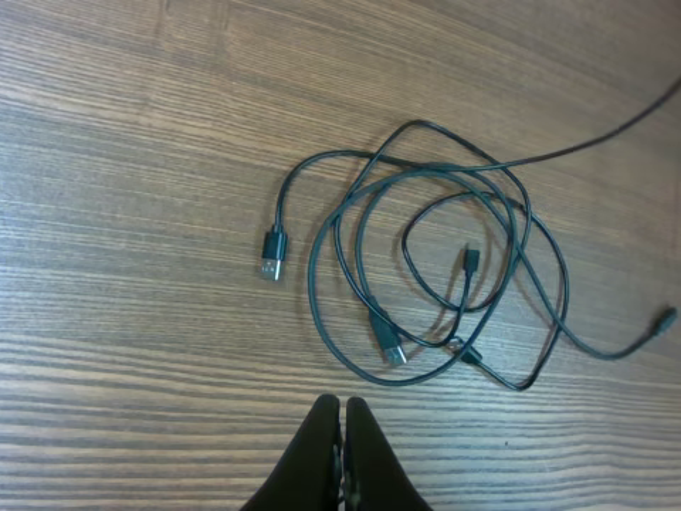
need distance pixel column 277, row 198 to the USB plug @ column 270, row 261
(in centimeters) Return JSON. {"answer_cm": 4.2}
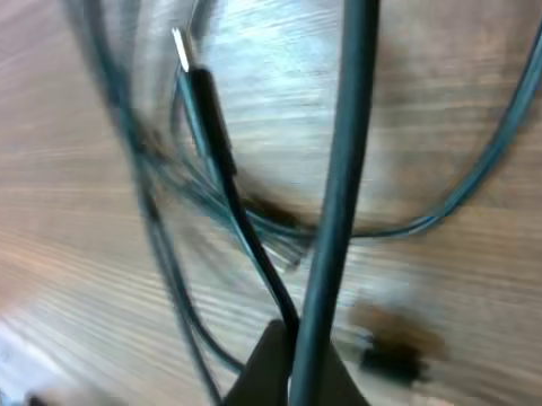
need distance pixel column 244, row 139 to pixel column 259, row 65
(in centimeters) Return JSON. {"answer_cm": 2.4}
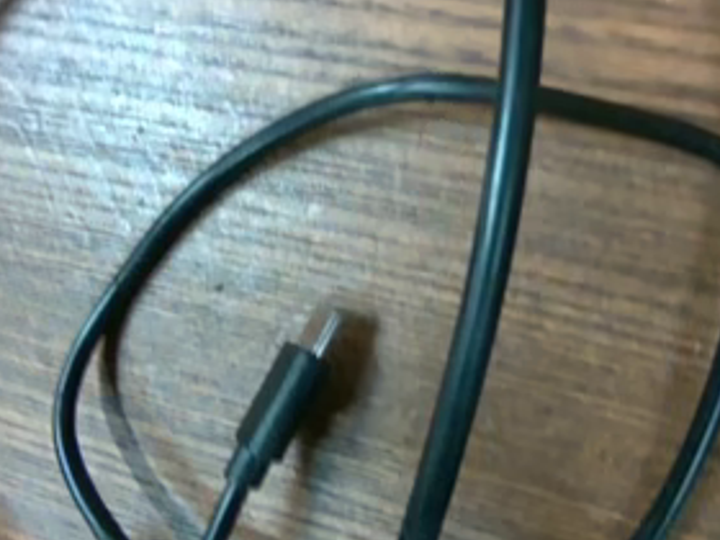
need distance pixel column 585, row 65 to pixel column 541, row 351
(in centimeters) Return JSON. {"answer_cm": 3.9}
